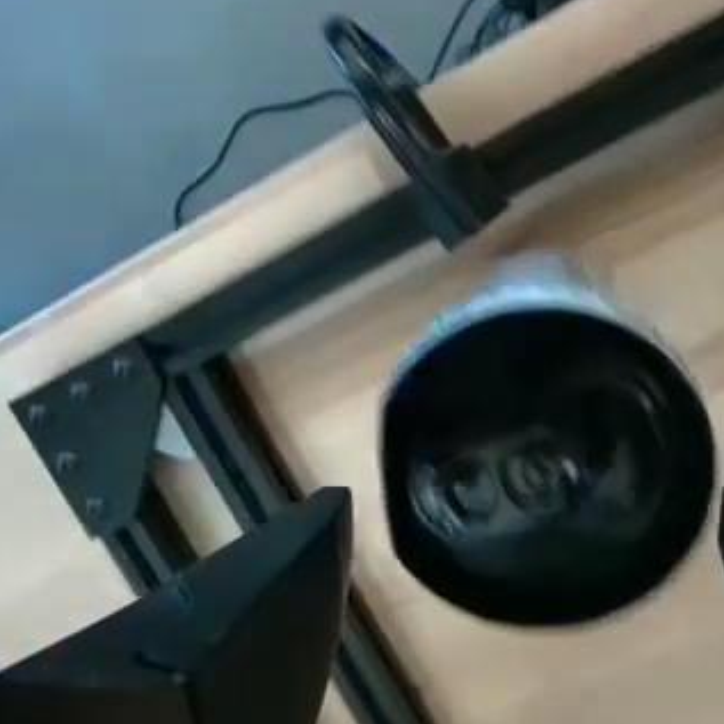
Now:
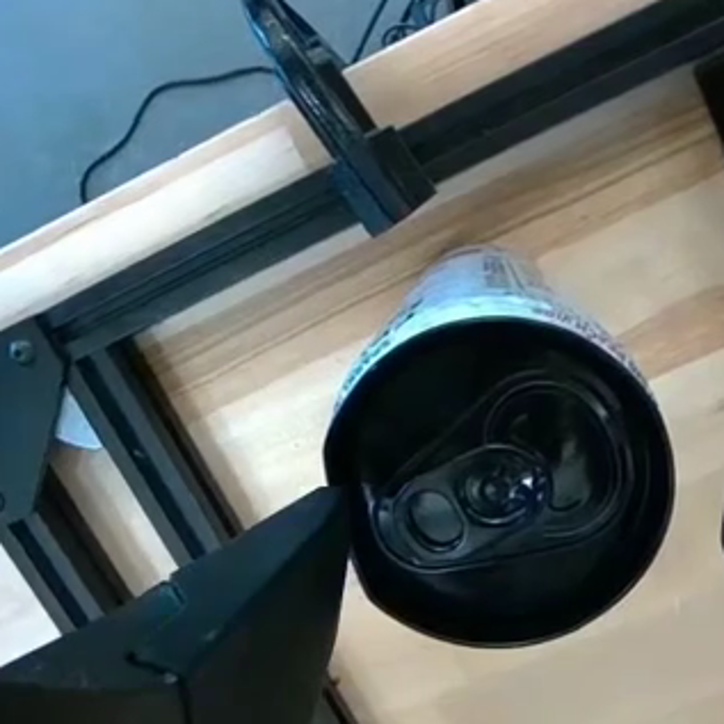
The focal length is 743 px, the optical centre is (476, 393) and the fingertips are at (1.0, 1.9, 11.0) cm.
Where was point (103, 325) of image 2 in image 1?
[198, 343]
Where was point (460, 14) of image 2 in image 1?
[531, 29]
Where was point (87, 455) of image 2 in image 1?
[184, 465]
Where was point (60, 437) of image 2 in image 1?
[159, 448]
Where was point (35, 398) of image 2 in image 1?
[136, 412]
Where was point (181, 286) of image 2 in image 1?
[268, 304]
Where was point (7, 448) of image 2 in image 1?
[112, 458]
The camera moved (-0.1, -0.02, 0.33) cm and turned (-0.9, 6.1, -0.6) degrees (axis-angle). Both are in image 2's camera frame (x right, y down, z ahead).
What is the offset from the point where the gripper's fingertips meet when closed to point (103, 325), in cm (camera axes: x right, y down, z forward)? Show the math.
Same point in image 1: (198, 343)
Lens distortion: small
Corrected for the turn = (198, 343) rotated by (0.9, -6.1, 0.6) degrees = (104, 325)
Shift in x = 104 - 103 = 1 px, too small to triangulate
Depth by eye ≈ 24.2 cm
Right of the camera = (x - centre x) × depth / focal length = (103 - 476) × 24.2 / 743 = -12.1 cm
Down from the camera = (y - centre y) × depth / focal length = (325 - 393) × 24.2 / 743 = -2.2 cm
Offset = (right, down, depth) - fingertips = (-12.1, -2.2, 24.2) - (1.0, 1.9, 11.0) = (-13.1, -4.1, 13.2) cm
Between the fingers? no
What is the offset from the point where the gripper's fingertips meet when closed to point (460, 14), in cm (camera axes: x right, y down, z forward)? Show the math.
Same point in image 1: (531, 29)
Lens distortion: small
Corrected for the turn = (531, 29) rotated by (0.9, -6.1, 0.6) degrees = (456, 16)
Shift in x = 456 - 460 = -4 px, too small to triangulate
Depth by eye ≈ 23.3 cm
Right of the camera = (x - centre x) × depth / focal length = (460 - 476) × 23.3 / 743 = -0.5 cm
Down from the camera = (y - centre y) × depth / focal length = (14 - 393) × 23.3 / 743 = -11.9 cm
Offset = (right, down, depth) - fingertips = (-0.5, -11.9, 23.3) - (1.0, 1.9, 11.0) = (-1.5, -13.8, 12.3) cm
Between the fingers? no
